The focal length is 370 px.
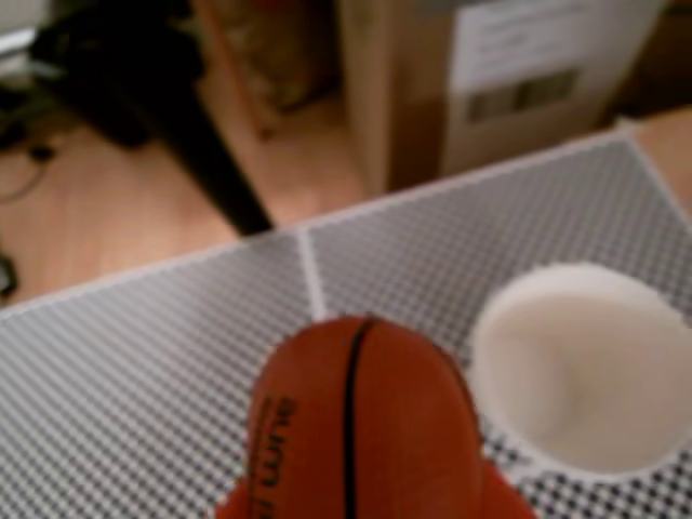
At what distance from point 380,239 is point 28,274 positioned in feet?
3.209

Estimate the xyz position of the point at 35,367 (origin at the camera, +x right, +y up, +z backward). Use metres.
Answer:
(-0.241, -0.080, -0.291)

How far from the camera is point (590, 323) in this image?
0.202 meters

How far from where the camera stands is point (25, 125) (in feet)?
3.521

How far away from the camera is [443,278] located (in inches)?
10.88

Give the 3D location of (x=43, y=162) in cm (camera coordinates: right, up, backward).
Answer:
(-81.9, 27.9, -101.9)

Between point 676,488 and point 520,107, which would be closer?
point 676,488

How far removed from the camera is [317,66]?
90.5 cm

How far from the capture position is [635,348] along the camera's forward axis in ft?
0.603

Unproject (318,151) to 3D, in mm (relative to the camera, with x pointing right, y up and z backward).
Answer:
(-63, 280, -929)

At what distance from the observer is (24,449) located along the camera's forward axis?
0.267 m

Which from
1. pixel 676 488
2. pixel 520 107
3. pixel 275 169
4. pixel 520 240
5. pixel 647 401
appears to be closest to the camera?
pixel 647 401

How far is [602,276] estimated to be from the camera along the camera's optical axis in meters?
0.176

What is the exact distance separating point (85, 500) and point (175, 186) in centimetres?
81.2

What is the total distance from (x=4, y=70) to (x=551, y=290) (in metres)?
1.315

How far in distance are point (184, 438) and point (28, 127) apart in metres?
1.257

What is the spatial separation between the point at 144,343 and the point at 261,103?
0.826 m

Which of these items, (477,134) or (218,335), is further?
(477,134)

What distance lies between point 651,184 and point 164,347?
1.273ft

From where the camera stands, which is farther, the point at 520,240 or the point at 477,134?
the point at 477,134

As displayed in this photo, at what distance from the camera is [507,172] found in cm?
30.3

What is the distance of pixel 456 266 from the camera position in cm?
27.8

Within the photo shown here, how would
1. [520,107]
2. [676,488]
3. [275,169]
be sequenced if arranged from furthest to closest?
[275,169] → [520,107] → [676,488]
